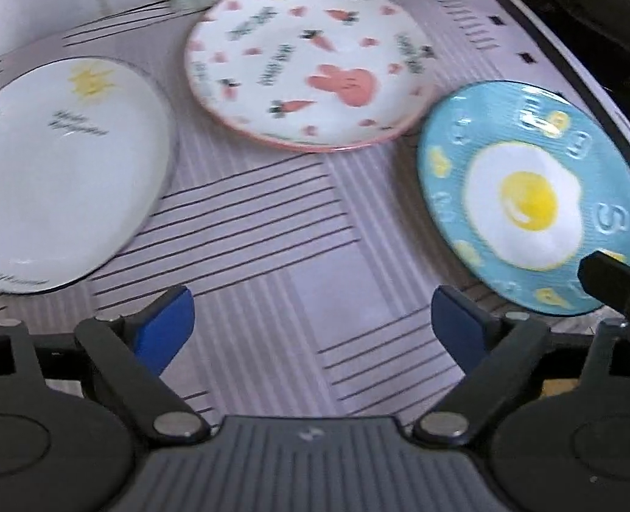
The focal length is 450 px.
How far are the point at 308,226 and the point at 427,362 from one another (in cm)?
12.2

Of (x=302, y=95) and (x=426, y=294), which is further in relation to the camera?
(x=302, y=95)

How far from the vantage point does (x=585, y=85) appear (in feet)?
1.27

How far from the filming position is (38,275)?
0.26 m

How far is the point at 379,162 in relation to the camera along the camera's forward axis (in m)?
0.34

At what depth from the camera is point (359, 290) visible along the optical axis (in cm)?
29.9

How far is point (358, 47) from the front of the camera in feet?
1.21

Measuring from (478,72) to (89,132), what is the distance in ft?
1.12

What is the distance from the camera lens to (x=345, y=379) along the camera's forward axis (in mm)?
279

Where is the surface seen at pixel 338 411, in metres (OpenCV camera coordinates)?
(0.014, 0.097, 0.271)

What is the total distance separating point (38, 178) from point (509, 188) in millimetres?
355

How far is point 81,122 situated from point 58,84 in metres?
0.05

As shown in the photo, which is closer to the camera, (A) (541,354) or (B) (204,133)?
(A) (541,354)

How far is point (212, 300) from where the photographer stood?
28.8 centimetres

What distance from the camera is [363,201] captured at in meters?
0.32

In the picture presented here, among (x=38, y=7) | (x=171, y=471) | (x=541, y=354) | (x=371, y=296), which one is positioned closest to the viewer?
(x=171, y=471)

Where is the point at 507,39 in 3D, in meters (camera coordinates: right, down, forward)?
(0.202, -0.217, 0.402)

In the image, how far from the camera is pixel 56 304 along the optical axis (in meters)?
0.28

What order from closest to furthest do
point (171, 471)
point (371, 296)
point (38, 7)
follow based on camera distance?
point (171, 471) < point (371, 296) < point (38, 7)

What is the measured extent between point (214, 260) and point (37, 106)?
197mm

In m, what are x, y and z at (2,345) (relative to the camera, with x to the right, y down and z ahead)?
(-0.067, 0.022, 0.080)

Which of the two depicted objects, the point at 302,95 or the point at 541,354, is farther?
the point at 302,95

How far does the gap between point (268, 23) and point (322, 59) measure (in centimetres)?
6.3
